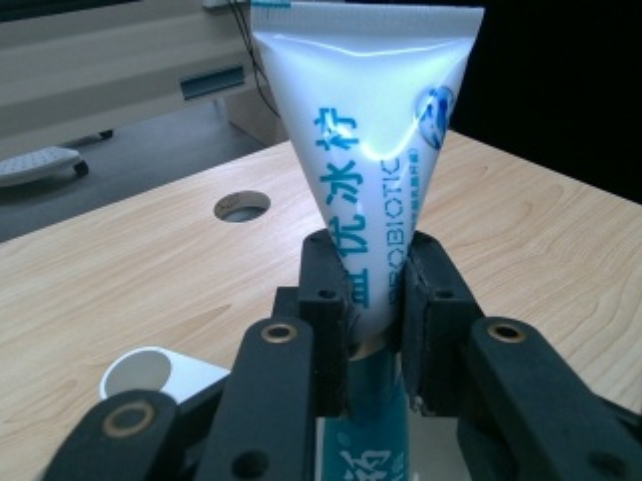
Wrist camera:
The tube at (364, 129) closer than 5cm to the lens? Nope.
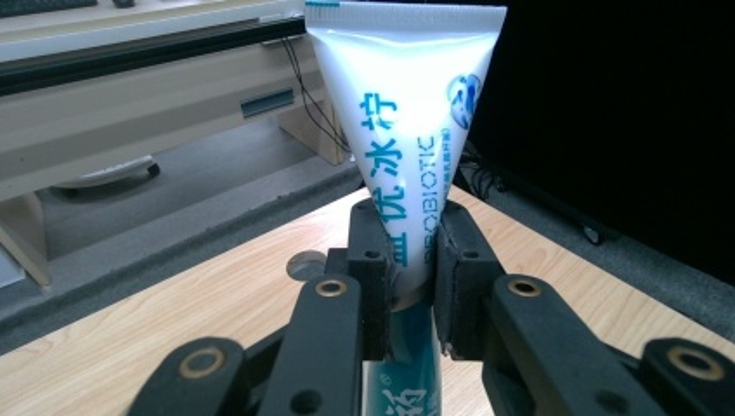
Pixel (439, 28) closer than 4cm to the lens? Nope.
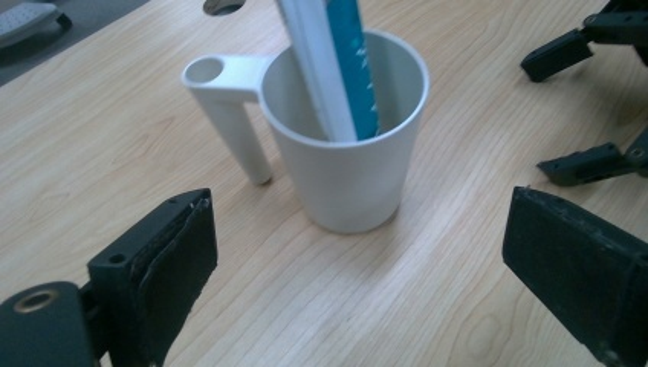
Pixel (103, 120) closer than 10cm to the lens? Nope.
